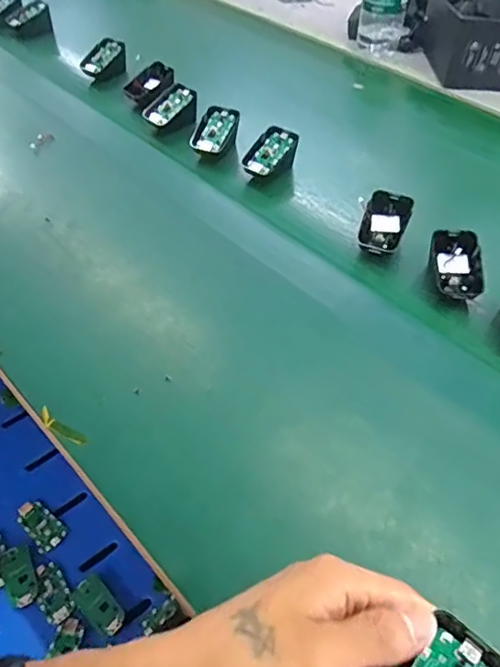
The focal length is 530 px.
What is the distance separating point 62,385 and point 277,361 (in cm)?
17.8

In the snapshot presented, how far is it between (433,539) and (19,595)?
1.404 feet

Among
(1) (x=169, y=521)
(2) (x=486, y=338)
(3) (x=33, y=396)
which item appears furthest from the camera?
(2) (x=486, y=338)

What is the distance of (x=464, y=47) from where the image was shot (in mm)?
736

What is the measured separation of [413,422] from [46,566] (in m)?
0.415

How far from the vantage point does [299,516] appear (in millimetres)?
379

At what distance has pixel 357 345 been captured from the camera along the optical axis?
18.25 inches

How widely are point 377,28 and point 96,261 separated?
0.619 metres

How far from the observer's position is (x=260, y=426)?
0.421 metres

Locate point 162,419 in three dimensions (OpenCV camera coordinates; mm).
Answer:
(-70, 69, 425)

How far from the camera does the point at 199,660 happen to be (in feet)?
0.733

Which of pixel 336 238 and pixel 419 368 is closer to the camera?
pixel 419 368

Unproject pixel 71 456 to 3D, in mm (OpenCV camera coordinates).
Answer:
(-135, 93, 402)

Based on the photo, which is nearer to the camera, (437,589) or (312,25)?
(437,589)

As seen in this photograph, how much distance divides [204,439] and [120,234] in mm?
256

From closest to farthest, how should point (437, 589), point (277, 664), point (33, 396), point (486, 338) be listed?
point (277, 664), point (437, 589), point (33, 396), point (486, 338)

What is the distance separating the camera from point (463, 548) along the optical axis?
35.4 cm

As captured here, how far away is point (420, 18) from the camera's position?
879mm

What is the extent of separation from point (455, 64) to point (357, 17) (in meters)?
0.204

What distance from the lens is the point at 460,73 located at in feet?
2.456

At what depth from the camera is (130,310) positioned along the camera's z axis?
1.592ft

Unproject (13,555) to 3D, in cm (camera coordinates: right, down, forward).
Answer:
(-25.4, 23.9, 57.2)

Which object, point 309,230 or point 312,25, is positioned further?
point 312,25
